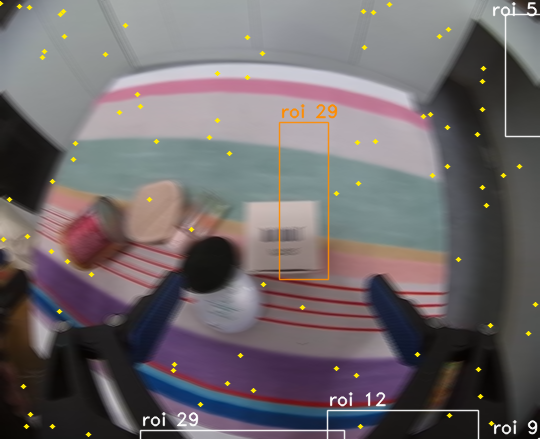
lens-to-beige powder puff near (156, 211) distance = 0.183 m
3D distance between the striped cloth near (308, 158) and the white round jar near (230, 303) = 0.155 m
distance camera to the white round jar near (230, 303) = 0.161 m
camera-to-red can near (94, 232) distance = 0.148 m
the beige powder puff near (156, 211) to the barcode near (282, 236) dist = 0.121 m
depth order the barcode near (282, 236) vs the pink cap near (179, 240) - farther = the pink cap
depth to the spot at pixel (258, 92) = 0.245 m
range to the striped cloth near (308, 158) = 0.213 m
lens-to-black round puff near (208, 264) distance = 0.160 m
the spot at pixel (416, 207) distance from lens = 0.193 m
